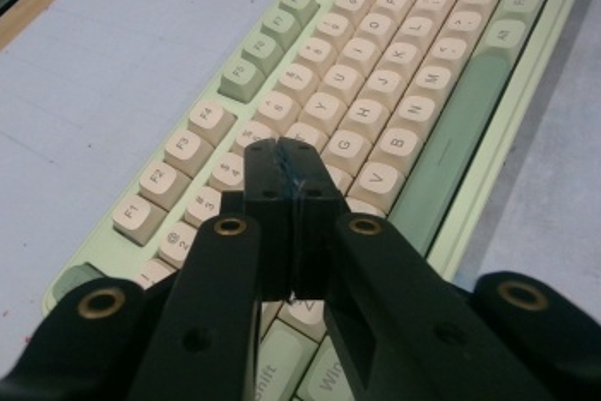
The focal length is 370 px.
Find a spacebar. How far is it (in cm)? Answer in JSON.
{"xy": [437, 173], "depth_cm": 14.4}
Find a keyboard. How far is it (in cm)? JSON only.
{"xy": [384, 74], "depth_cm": 17.2}
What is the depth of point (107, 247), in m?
0.17
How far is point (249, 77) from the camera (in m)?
0.18
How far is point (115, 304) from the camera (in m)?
0.06
